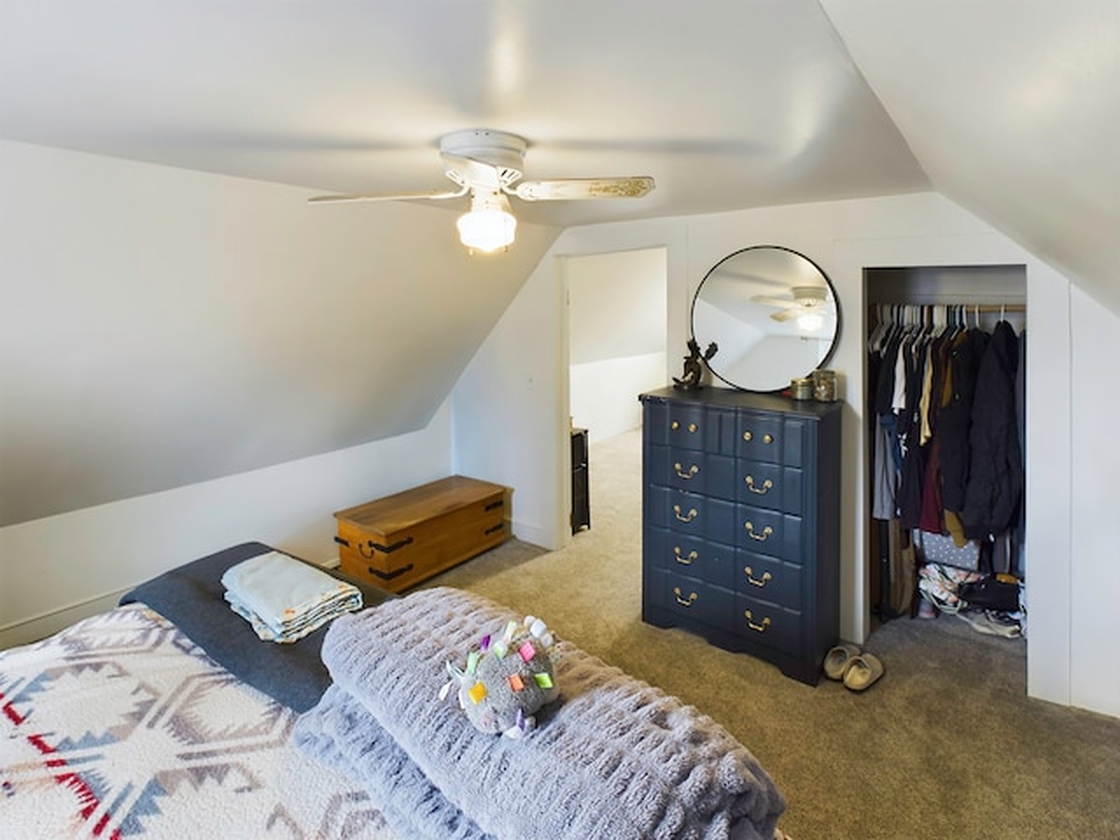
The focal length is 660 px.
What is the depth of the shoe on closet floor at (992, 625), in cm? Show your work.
Edges: (956, 616), (1021, 628)
Actual span across the line of sight: about 31.6 cm
Apparent span = sqrt((1021 - 956)^2 + (628 - 616)^2) = 66 px
Depth = focal length * actual span / apparent span = 660 * 31.6 / 66 = 316.0 cm
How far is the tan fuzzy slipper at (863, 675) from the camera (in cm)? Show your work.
Edges: (873, 655), (851, 691)
Actual span across the line of sight: about 17.8 cm
Apparent span = sqrt((873 - 851)^2 + (691 - 655)^2) = 42 px
Depth = focal length * actual span / apparent span = 660 * 17.8 / 42 = 279.7 cm
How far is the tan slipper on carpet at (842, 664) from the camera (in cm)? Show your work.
Edges: (850, 644), (827, 678)
Actual span across the line of sight: about 17.9 cm
Apparent span = sqrt((850 - 827)^2 + (678 - 644)^2) = 41 px
Depth = focal length * actual span / apparent span = 660 * 17.9 / 41 = 288.1 cm
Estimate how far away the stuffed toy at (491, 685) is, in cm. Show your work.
Edges: (509, 620), (509, 738)
Actual span across the line of sight: about 21.2 cm
Apparent span = 738 - 620 = 118 px
Depth = focal length * actual span / apparent span = 660 * 21.2 / 118 = 118.6 cm
